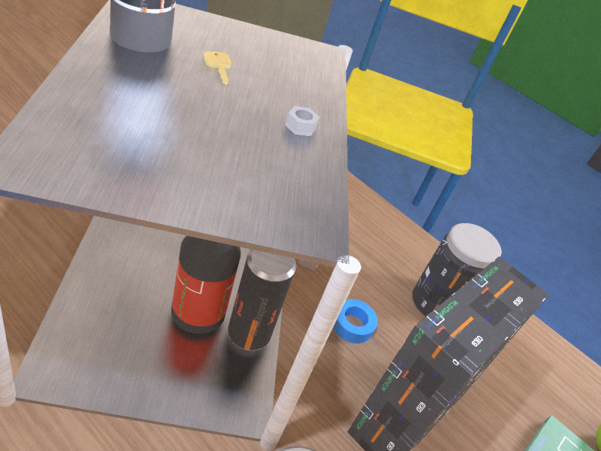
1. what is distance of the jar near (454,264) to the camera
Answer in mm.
roughly 707 mm
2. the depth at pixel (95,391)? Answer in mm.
roughly 581 mm
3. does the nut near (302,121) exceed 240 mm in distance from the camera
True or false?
true
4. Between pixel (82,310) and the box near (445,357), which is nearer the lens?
the box near (445,357)
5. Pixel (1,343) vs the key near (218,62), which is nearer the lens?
pixel (1,343)
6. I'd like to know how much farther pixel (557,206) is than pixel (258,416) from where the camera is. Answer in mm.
roughly 1902 mm
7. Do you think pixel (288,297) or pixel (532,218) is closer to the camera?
pixel (288,297)
